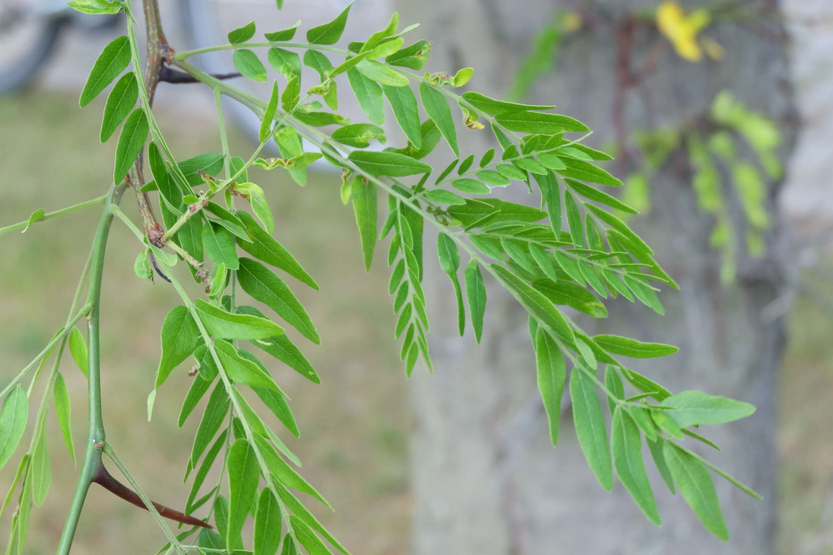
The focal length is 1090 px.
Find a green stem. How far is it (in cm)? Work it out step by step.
Pixel: (370, 177)
Edges: (207, 51), (613, 397)
Size in pixels = √((613 − 207)² + (397 − 51)²) = 533 px
True size ≈ 13.3 cm
Distance = focal length × true size / size in pixels = 1090 × 13.3 / 533 = 27.2 cm
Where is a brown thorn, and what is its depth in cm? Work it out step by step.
Pixel: (137, 501)
Edges: (95, 475), (212, 527)
Size in pixels = √((212 − 95)² + (527 − 475)²) = 128 px
True size ≈ 3.0 cm
Distance = focal length × true size / size in pixels = 1090 × 3.0 / 128 = 25.5 cm
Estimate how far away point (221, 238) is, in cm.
25.4
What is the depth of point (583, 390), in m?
0.273
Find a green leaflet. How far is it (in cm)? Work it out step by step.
Pixel: (590, 427)
Edges: (575, 367), (606, 490)
Size in pixels = √((606 − 575)² + (490 − 367)²) = 127 px
True size ≈ 3.1 cm
Distance = focal length × true size / size in pixels = 1090 × 3.1 / 127 = 26.6 cm
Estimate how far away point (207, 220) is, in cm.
25.3
